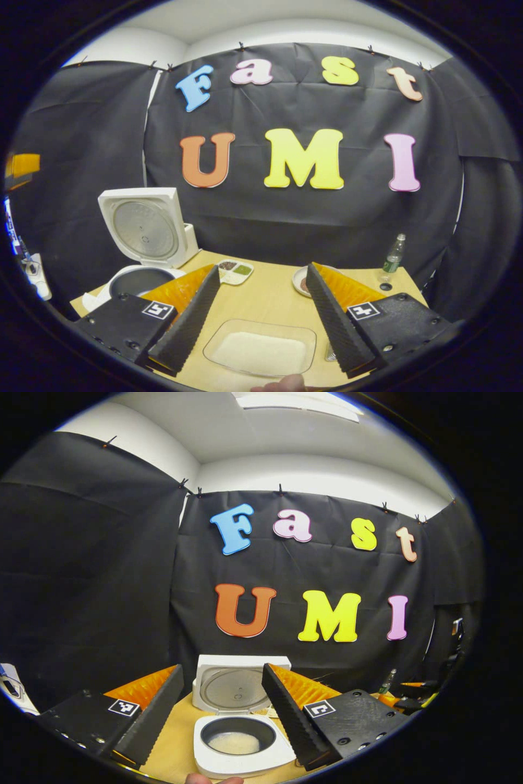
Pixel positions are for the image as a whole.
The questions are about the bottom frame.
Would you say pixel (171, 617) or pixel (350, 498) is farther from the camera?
pixel (350, 498)
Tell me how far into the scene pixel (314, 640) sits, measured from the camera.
83.3 centimetres
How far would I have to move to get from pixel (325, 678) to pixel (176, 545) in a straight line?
120.1 centimetres
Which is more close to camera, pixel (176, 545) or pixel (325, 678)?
pixel (325, 678)
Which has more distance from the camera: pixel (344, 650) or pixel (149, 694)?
pixel (344, 650)
